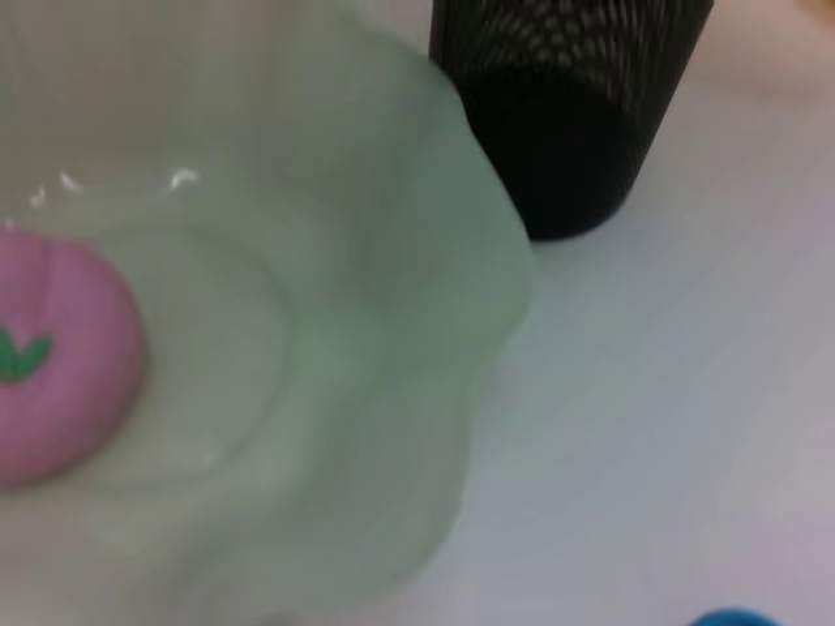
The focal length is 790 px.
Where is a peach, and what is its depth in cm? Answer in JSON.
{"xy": [59, 372], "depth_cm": 21.7}
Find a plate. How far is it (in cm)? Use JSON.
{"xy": [393, 393], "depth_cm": 24.4}
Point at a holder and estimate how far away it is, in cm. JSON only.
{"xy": [561, 106], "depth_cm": 22.7}
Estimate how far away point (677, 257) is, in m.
0.28
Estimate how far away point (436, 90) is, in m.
0.24
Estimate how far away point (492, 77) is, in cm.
22.5
